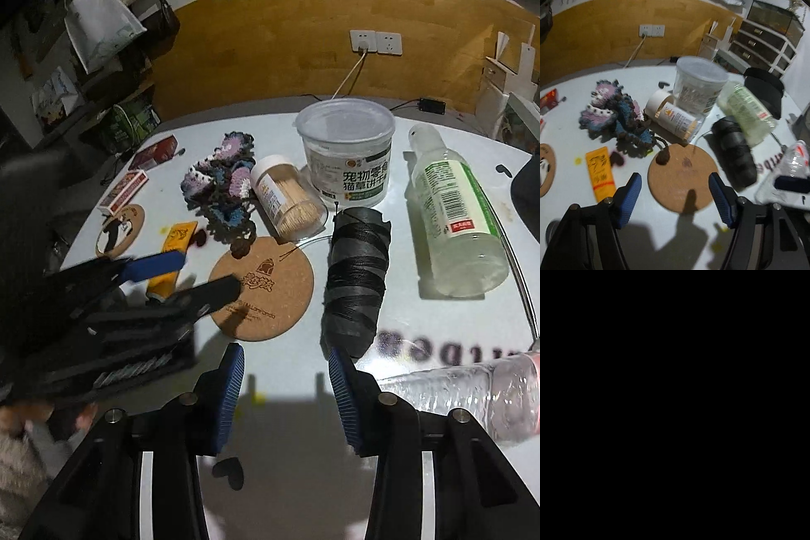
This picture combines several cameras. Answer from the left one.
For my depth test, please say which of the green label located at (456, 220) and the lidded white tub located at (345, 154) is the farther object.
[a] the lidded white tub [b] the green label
[a] the lidded white tub
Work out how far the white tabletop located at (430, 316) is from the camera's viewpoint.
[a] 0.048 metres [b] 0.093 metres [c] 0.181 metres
[c] 0.181 metres
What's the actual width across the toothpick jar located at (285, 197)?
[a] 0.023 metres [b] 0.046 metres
[b] 0.046 metres
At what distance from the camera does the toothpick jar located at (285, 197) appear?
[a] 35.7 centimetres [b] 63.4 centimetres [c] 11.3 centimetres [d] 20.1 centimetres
[d] 20.1 centimetres
